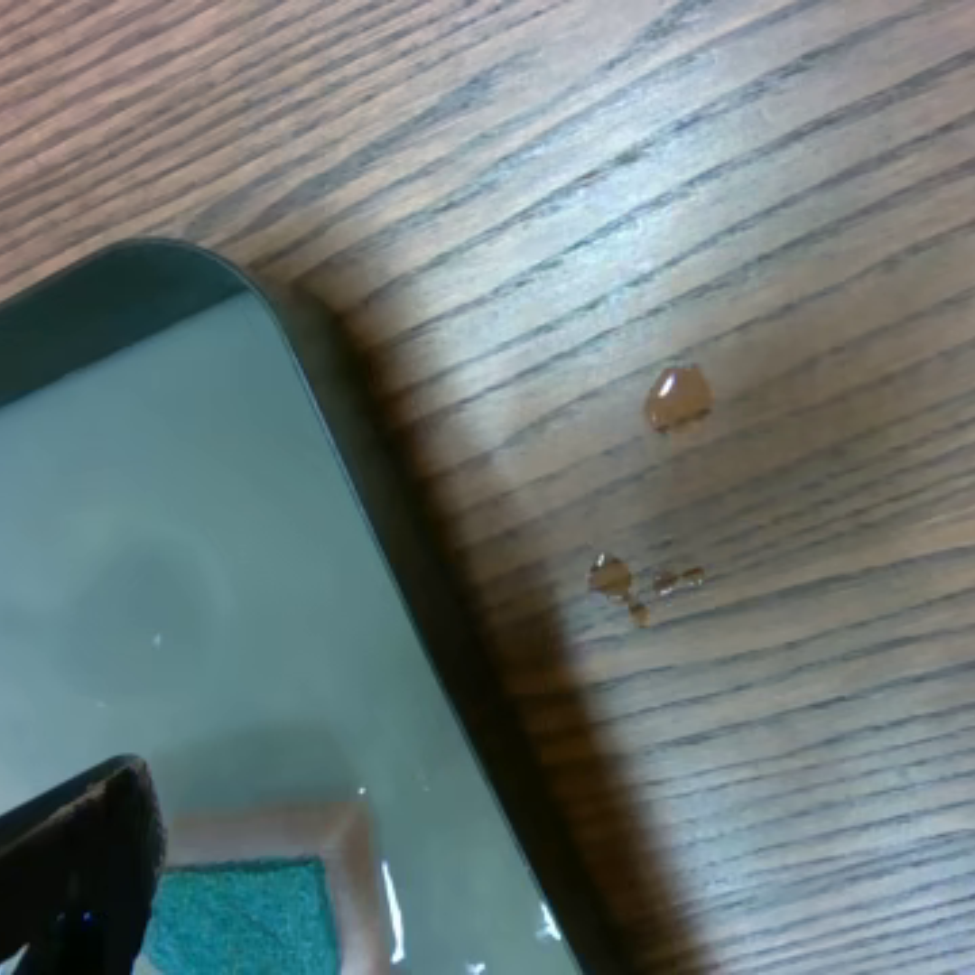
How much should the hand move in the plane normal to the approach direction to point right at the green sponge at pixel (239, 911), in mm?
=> 75 to the left; 95 down
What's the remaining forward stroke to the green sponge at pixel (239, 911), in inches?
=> 2.5
